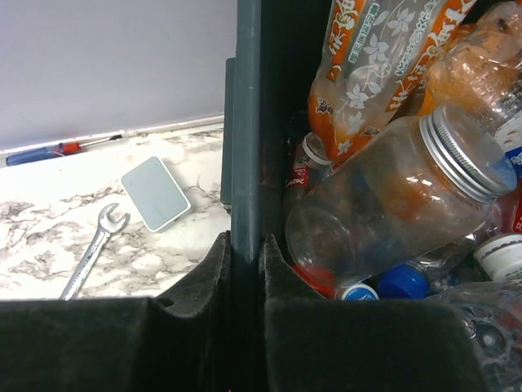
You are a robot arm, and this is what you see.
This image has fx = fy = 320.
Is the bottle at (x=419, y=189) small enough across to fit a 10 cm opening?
yes
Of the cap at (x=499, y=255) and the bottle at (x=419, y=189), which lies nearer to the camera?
the bottle
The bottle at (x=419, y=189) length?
~12.1 cm
